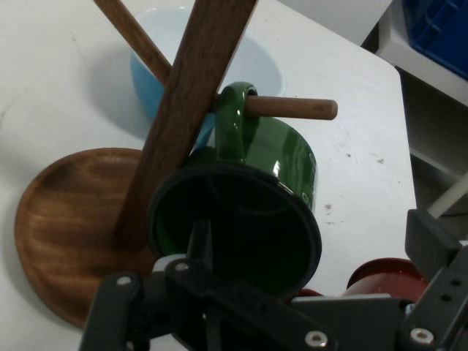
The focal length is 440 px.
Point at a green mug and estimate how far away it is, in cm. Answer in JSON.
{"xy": [251, 233], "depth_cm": 27.4}
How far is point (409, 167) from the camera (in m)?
0.54
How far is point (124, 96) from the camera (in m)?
0.41
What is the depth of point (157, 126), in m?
0.22
